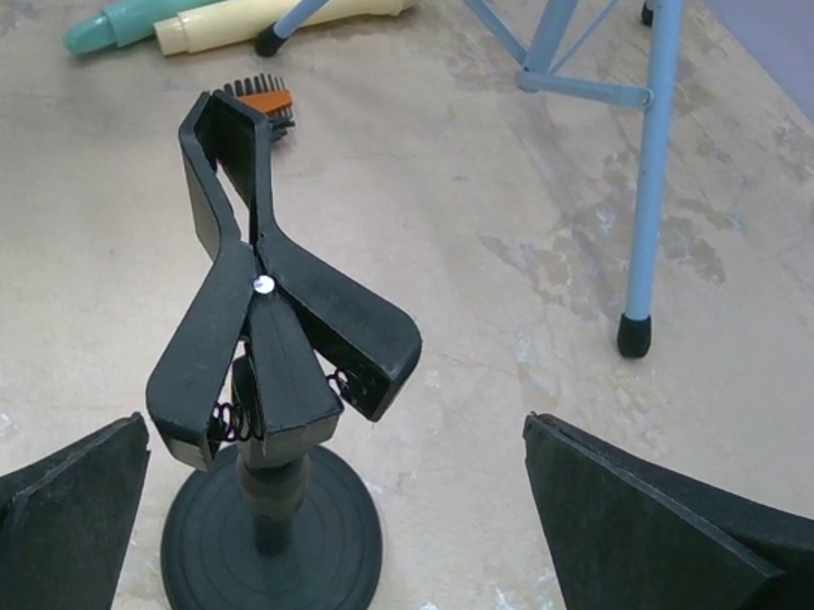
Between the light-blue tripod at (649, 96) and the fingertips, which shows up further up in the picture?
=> the light-blue tripod at (649, 96)
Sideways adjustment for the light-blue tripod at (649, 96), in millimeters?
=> 170 millimeters right
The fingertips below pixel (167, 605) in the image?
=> no
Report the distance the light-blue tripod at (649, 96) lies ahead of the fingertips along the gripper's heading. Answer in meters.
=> 0.237 meters
